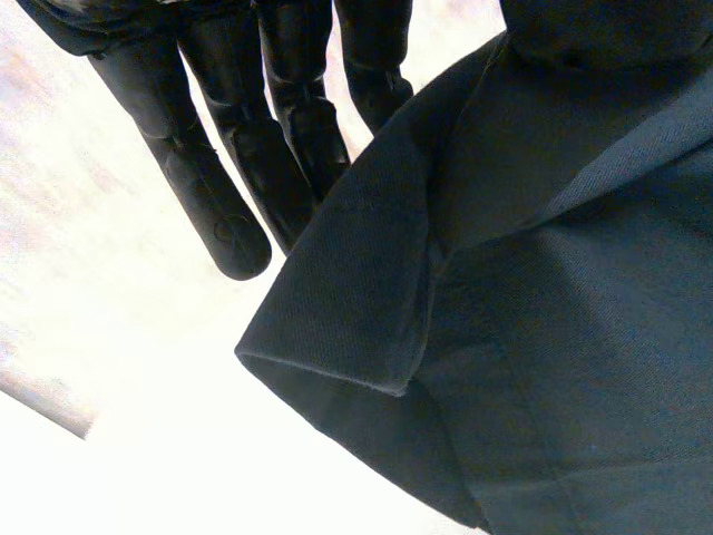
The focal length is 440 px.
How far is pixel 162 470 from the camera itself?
1.641 feet

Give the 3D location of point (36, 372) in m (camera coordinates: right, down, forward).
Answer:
(-0.452, 0.143, 0.609)

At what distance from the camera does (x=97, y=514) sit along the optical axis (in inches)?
19.61

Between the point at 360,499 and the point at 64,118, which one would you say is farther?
the point at 64,118

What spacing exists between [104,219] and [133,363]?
8.88 inches

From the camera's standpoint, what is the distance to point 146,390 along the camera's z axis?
0.647 meters

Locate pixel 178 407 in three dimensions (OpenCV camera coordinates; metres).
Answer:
(-0.235, 0.179, 0.572)

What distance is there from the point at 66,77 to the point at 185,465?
1.587 feet

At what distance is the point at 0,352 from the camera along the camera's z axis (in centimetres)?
58.4

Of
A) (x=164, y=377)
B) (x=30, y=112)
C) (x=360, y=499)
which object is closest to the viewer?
(x=360, y=499)

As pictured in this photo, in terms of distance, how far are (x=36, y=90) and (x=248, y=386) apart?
1.434 feet

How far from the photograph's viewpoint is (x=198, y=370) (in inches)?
24.06

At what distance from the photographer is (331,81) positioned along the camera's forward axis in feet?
2.197

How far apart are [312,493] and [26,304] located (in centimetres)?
46.9

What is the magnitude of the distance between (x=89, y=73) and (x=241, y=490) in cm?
52.3

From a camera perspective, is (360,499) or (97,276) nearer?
(360,499)

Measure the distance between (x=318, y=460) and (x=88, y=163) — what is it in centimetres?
47.2

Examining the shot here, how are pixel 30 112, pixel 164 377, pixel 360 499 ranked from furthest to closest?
pixel 164 377 > pixel 30 112 > pixel 360 499

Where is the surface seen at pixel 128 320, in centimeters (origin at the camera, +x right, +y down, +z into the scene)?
(-33.9, 7.3, 64.4)

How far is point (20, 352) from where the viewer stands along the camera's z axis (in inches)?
23.38

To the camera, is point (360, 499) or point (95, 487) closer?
point (360, 499)

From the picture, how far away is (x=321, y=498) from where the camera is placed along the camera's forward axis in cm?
39.7

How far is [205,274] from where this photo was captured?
674mm
